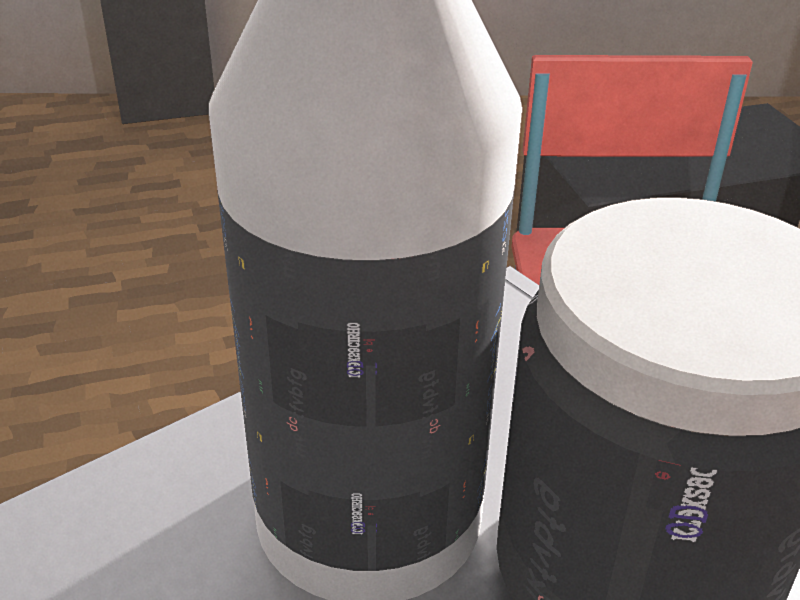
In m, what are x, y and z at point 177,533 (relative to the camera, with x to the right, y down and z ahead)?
(-0.066, 0.069, 0.284)

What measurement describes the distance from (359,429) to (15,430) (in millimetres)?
2179

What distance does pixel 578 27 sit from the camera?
352.3 centimetres

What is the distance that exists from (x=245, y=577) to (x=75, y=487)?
0.216 feet

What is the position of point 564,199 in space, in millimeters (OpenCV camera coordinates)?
(429, -262, 2507)

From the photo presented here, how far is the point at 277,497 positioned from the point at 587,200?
2.22 meters

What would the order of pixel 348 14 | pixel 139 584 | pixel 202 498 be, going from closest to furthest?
pixel 348 14 < pixel 139 584 < pixel 202 498

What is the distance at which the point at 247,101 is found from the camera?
0.629ft

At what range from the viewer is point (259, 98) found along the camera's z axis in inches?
7.46

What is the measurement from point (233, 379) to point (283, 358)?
2.18 m

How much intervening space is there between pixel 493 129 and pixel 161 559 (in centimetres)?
16.2

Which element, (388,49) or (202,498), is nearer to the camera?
(388,49)

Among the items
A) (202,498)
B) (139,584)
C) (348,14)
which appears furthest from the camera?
(202,498)

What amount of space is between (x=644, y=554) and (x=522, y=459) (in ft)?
0.12

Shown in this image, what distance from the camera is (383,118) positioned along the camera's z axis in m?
0.18

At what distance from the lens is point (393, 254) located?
19.6 cm

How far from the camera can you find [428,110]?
18.5cm

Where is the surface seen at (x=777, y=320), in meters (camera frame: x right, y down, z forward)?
(0.080, 0.004, 0.203)

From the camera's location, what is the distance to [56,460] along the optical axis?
2.13m

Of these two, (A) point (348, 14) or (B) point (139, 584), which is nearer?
(A) point (348, 14)

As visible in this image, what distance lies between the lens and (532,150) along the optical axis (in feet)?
6.32

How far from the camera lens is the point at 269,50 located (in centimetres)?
18.8

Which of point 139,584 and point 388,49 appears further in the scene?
point 139,584
